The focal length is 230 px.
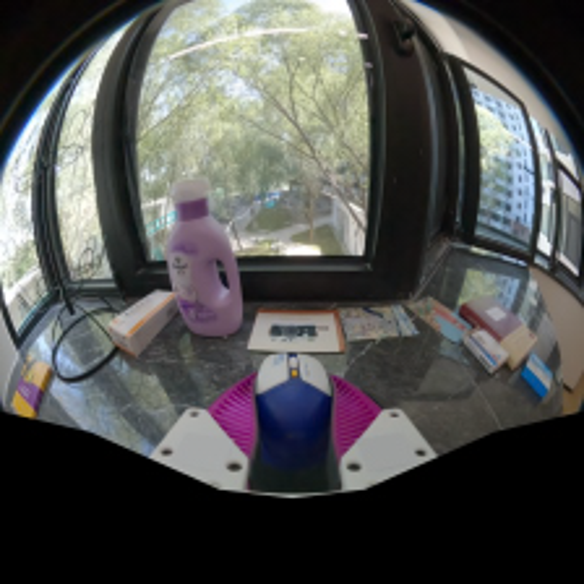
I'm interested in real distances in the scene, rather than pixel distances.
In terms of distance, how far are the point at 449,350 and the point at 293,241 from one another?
39.3 centimetres

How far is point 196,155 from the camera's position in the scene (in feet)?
1.279

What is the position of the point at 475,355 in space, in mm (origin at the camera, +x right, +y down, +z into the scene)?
(345, 122, 308)

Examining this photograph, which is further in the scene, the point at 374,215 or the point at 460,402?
the point at 374,215

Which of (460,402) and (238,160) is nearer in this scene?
(460,402)

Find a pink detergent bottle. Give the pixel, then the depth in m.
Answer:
(204, 264), 0.330 m

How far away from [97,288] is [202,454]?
71.4 cm

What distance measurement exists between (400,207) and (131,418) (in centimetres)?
56.7

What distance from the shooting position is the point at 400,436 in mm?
74

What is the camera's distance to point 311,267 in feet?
1.476

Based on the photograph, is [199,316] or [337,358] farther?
[199,316]

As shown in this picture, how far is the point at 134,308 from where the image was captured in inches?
14.76

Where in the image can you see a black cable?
(92, 353)

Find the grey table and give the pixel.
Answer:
(183, 379)

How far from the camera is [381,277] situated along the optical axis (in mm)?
452

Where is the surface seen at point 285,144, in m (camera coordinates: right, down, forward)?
(-0.014, -0.290, 0.385)

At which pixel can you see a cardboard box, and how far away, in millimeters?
(144,319), 355 millimeters

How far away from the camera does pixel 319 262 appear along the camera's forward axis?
1.524 ft

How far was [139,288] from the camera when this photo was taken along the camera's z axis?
483 millimetres

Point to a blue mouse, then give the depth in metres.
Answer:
(293, 426), 0.108 metres

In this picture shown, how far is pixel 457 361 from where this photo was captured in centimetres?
30.9

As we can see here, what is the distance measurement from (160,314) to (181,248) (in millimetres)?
168
